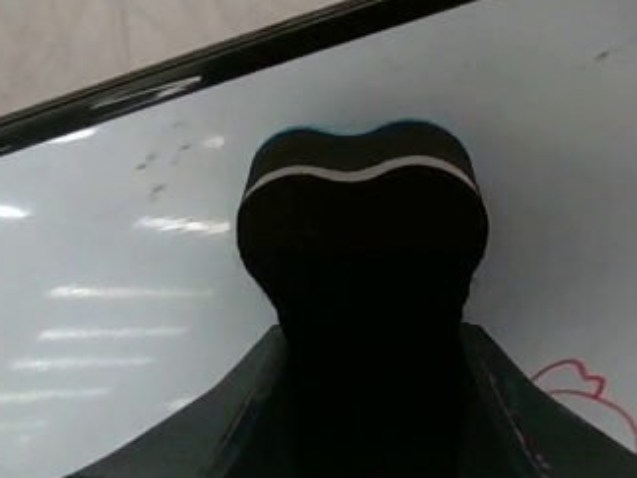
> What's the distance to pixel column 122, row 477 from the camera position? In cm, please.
7.8
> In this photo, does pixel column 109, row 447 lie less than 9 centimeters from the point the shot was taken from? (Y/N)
N.
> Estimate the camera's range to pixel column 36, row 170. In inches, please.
5.5
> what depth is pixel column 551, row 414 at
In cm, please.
9.5
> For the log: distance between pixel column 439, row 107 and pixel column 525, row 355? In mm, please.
60
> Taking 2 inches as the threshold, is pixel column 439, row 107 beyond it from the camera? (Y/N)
Y.
